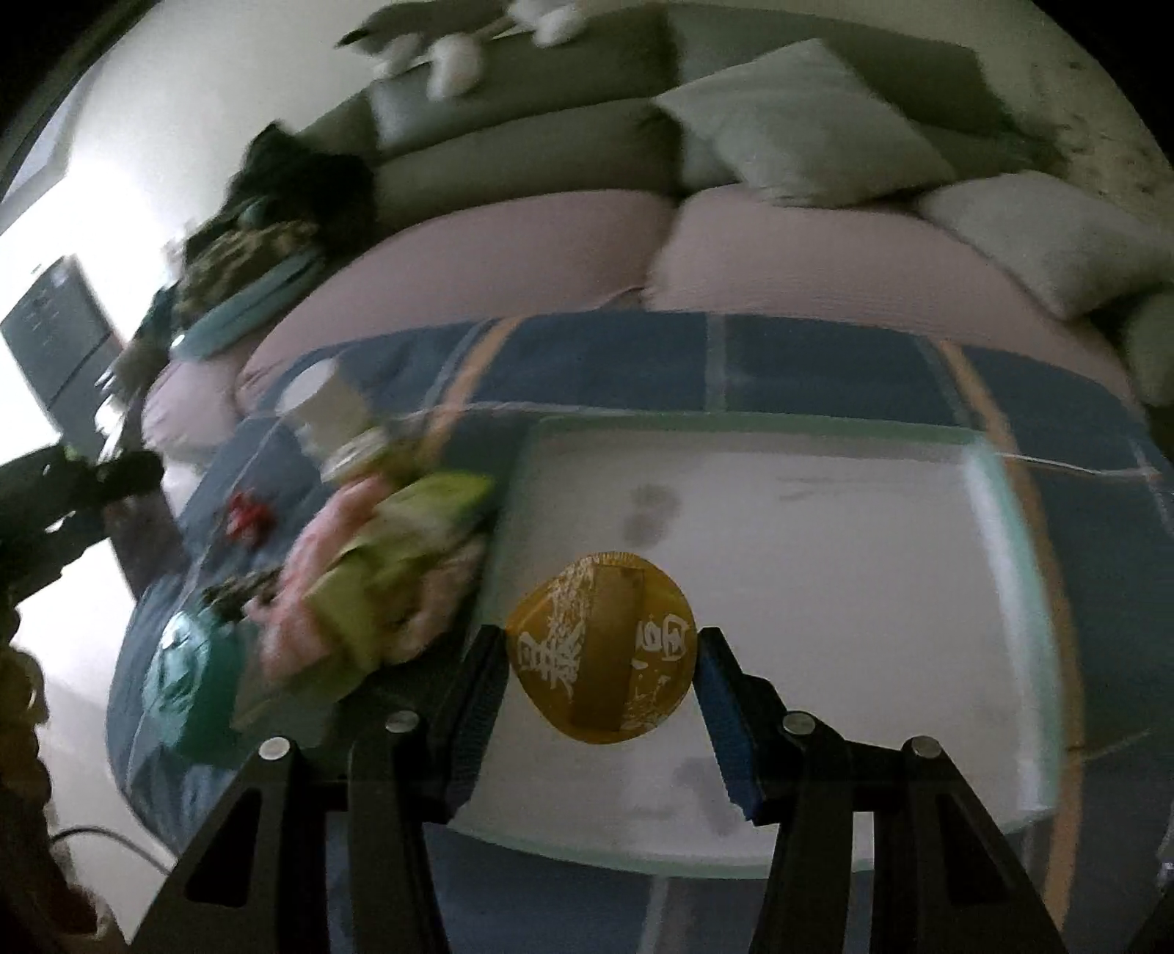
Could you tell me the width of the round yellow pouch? 4.7 centimetres
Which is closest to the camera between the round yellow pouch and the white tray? the round yellow pouch
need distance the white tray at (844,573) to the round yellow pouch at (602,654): 15.8 centimetres
